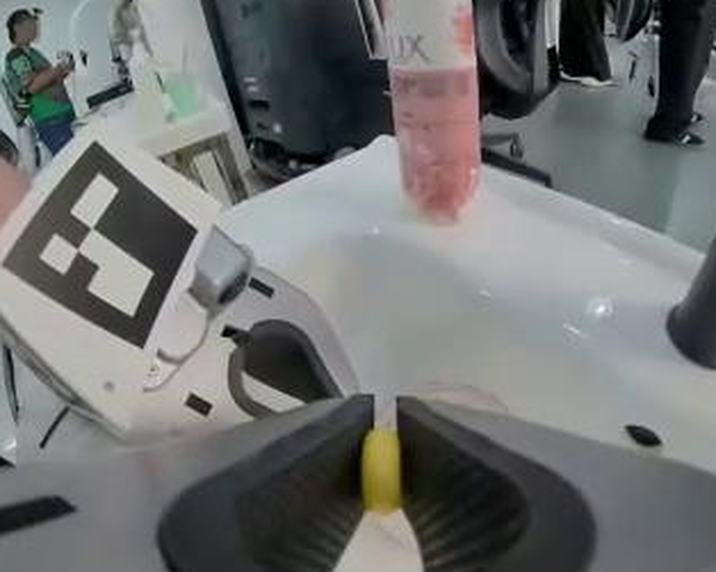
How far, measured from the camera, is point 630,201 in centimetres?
100.0

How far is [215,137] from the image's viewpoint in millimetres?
648

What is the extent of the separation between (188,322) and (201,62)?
5.178 ft

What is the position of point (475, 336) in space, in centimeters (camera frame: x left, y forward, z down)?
(-7.4, 21.3, 3.3)

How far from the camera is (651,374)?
0.448 ft

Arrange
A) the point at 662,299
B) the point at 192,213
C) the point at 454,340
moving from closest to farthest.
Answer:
the point at 192,213 < the point at 662,299 < the point at 454,340

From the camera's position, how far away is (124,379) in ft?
0.322

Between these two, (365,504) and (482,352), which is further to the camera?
(482,352)

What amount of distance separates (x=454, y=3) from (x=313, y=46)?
1.122m

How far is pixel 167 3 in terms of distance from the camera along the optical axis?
3.373 ft

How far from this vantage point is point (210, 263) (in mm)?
131

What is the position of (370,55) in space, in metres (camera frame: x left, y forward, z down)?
(-0.036, 1.124, -0.877)

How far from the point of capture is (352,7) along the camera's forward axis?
98.4 centimetres

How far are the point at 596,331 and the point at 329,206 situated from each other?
0.743 ft

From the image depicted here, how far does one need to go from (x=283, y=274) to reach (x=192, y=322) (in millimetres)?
126

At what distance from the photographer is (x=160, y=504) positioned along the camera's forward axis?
0.165 ft

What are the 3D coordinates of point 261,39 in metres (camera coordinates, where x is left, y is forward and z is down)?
(0.373, 1.026, -0.875)

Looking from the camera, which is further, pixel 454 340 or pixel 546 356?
pixel 454 340

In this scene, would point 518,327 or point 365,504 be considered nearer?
point 365,504

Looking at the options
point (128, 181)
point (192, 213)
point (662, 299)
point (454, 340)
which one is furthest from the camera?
point (454, 340)

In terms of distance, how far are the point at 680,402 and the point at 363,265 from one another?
21.8 centimetres

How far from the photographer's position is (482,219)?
0.241 m

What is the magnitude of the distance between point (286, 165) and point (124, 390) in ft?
4.699
